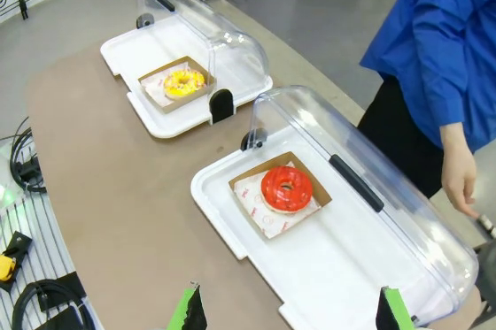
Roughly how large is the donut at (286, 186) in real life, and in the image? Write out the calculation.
True span ≈ 9.0 cm
Endpoints: (261, 189), (312, 189)
Span in the image = 312 − 261 = 51 px
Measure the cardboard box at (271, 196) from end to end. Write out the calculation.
True span ≈ 13.9 cm
Endpoints: (247, 213), (309, 172)
Span in the image = √((309 − 247)² + (213 − 172)²) = 74 px
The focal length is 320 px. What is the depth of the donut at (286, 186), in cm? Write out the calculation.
Distance = focal length × true span / span in the image = 320 × 9.0 / 51 = 56.5 cm
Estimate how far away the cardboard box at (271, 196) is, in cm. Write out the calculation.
Distance = focal length × true span / span in the image = 320 × 13.9 / 74 = 60.1 cm
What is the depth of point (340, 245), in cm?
55.7
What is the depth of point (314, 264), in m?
0.533
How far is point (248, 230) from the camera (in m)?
0.545
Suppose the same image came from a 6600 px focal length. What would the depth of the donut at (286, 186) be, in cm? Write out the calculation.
Distance = focal length × true span / span in the image = 6600 × 9.0 / 51 = 1164.7 cm
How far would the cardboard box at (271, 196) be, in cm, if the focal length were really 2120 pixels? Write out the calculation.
Distance = focal length × true span / span in the image = 2120 × 13.9 / 74 = 398.2 cm
